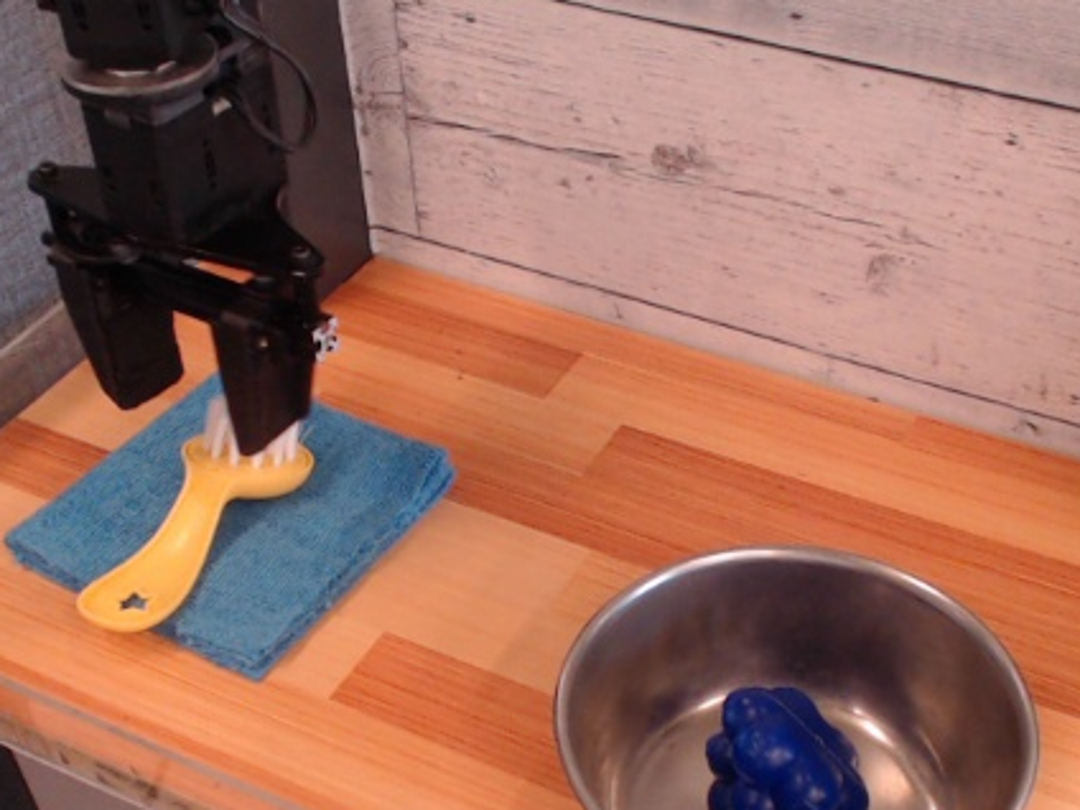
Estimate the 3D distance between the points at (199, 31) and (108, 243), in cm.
7.6
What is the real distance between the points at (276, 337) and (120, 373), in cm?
6.9
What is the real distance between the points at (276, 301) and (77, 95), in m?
0.07
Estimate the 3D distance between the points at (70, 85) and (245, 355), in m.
0.08
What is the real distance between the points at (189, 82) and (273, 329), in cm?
6.7
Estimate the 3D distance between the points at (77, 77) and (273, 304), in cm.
7.3
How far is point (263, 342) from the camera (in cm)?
42.1
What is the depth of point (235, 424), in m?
0.44
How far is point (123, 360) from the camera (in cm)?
46.4
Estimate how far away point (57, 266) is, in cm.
44.3
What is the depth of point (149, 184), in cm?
40.5
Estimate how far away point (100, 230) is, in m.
0.44
